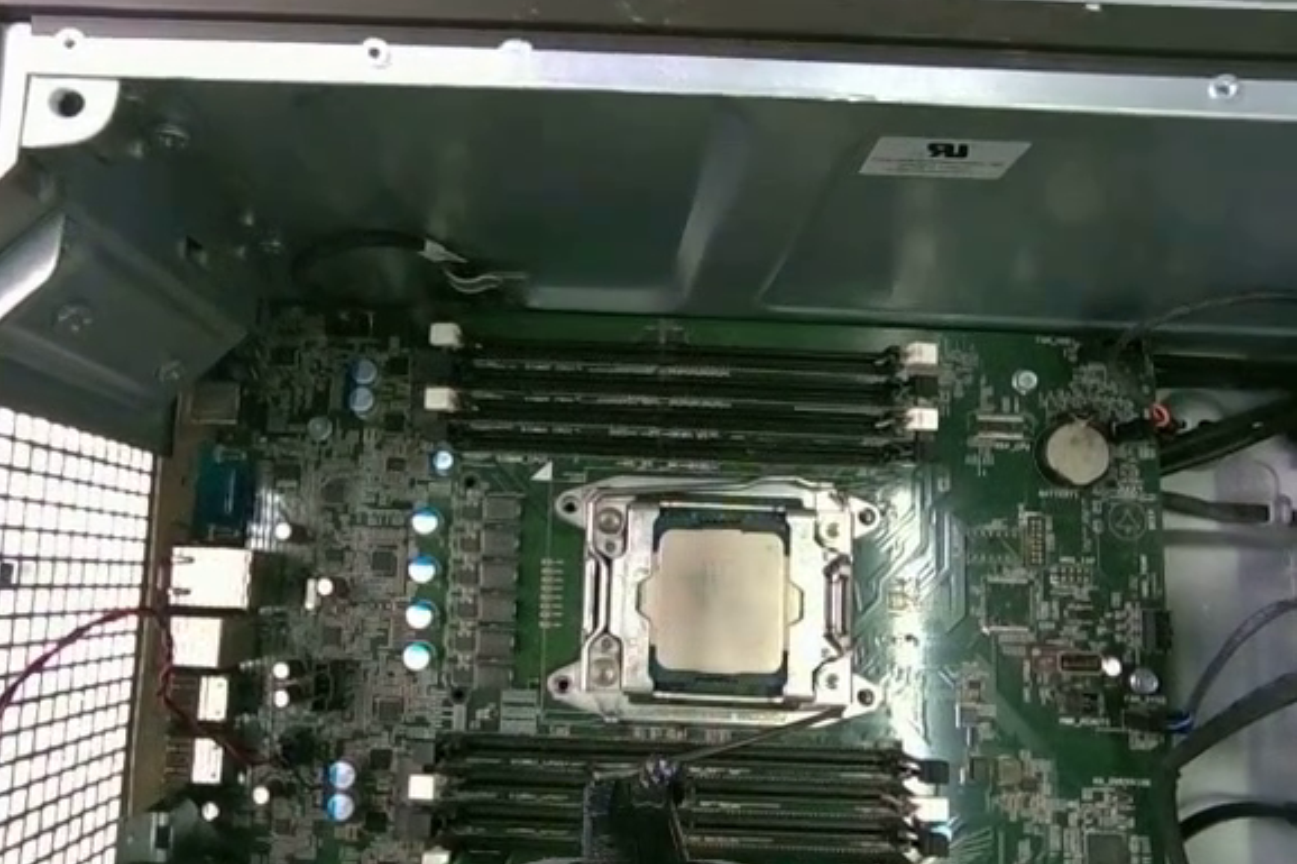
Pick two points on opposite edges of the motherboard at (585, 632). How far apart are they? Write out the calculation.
True size: about 28.8 cm
Edges: (256, 617), (1161, 659)
Apparent size = sqrt((1161 - 256)^2 + (659 - 617)^2) = 906 px
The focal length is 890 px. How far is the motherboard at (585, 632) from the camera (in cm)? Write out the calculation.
Depth = focal length * true size / apparent size = 890 * 28.8 / 906 = 28.3 cm
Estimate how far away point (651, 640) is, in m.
0.274
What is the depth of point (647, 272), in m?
0.256
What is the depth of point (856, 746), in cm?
27.5
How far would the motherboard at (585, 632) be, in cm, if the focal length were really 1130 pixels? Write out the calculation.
Depth = focal length * true size / apparent size = 1130 * 28.8 / 906 = 35.9 cm
